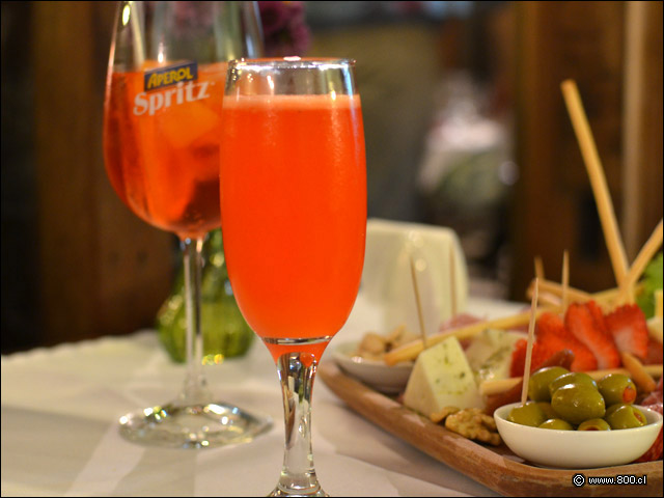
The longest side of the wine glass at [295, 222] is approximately 18.0 centimetres.
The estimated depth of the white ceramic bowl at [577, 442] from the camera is 57.3 centimetres.
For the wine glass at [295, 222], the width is 5.8 centimetres.
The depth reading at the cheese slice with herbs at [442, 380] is 65.2 centimetres.
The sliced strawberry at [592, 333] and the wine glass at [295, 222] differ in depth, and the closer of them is the wine glass.
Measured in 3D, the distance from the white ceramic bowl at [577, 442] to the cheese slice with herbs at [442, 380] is 9.7 centimetres.
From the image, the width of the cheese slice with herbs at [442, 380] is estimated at 3.6 centimetres.
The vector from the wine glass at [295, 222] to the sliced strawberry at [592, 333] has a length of 20.6 centimetres.
